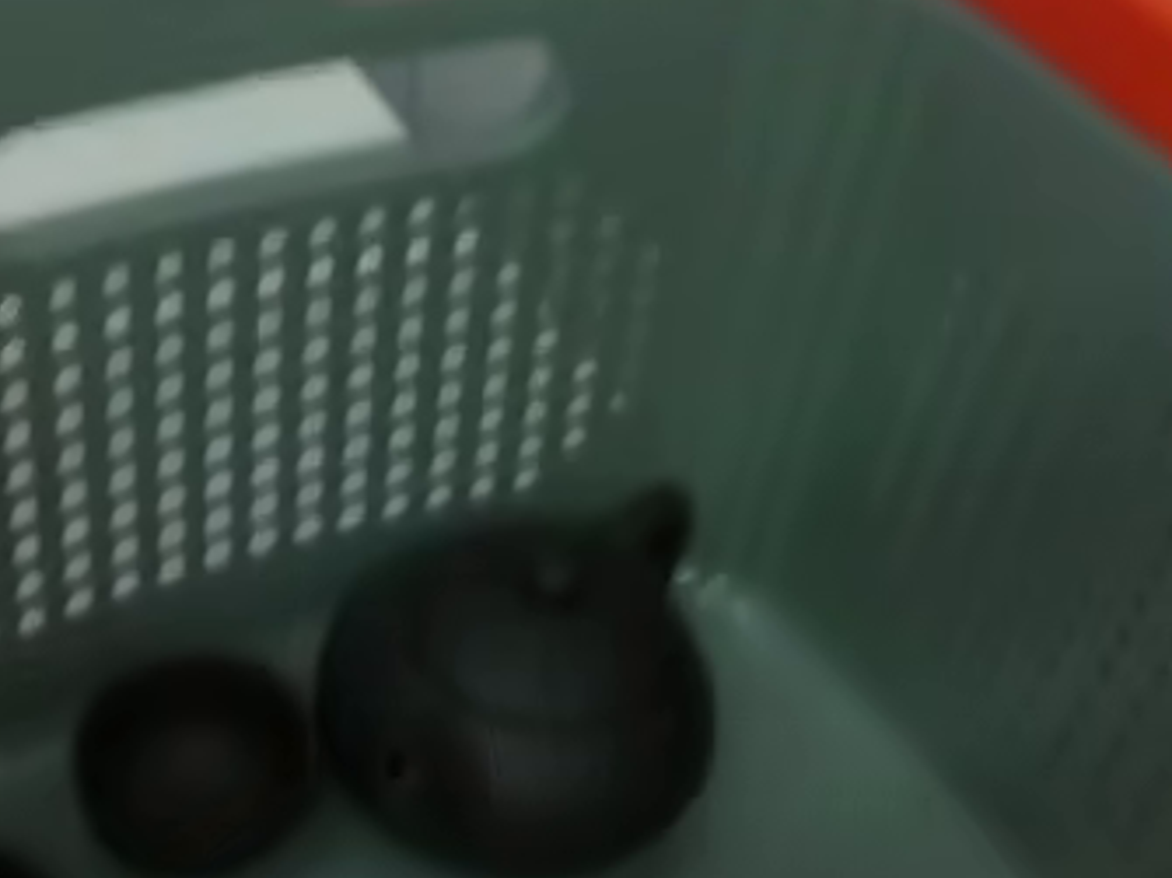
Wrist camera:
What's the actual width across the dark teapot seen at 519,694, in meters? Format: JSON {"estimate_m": 0.077}
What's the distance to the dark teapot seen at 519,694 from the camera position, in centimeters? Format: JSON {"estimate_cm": 40.0}
